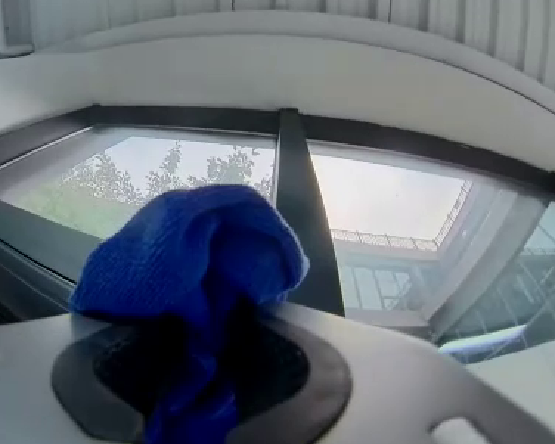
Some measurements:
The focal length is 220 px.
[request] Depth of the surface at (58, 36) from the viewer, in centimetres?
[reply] 62.8
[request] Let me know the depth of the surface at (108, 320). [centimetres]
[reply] 6.3
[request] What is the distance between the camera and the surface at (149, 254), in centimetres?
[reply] 6.8
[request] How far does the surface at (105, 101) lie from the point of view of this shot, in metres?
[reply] 0.751
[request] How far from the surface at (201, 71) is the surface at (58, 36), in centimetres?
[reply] 118.5
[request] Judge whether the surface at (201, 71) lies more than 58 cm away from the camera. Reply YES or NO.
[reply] YES
